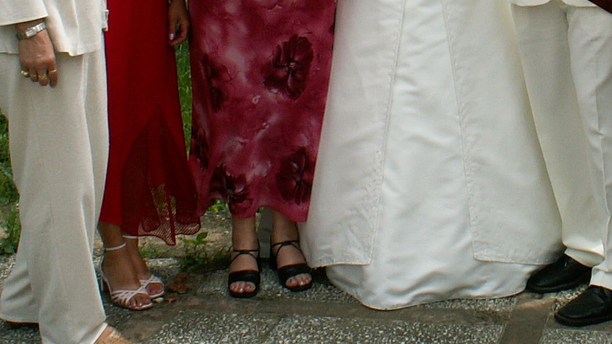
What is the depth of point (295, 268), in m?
4.31
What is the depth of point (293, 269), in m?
4.31
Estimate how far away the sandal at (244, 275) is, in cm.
431.7
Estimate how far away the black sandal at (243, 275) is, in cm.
431.7
